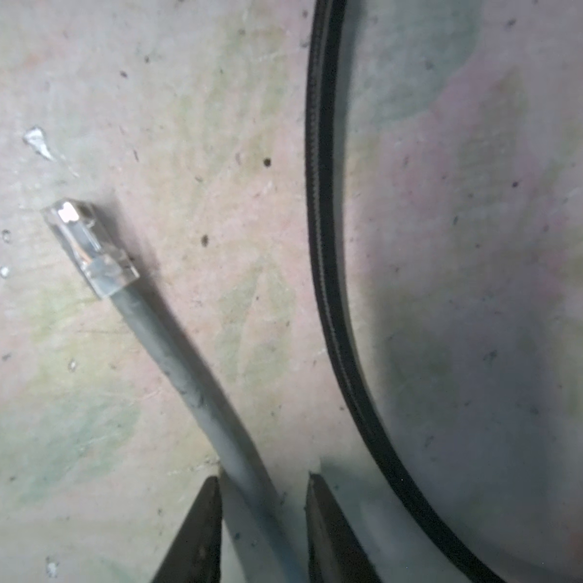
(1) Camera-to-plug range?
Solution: 0.085 m
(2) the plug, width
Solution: 0.011 m
